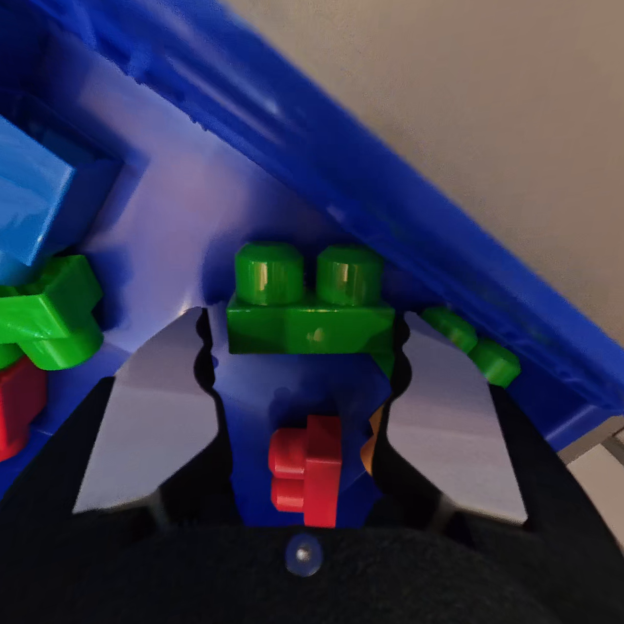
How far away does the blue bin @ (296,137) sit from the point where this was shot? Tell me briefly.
The depth is 4.0 centimeters.
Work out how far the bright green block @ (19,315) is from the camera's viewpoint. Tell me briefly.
Close to 10.8 centimeters.
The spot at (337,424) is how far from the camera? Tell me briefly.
Maybe 17.8 centimeters.
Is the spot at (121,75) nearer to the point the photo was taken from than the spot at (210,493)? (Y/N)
N
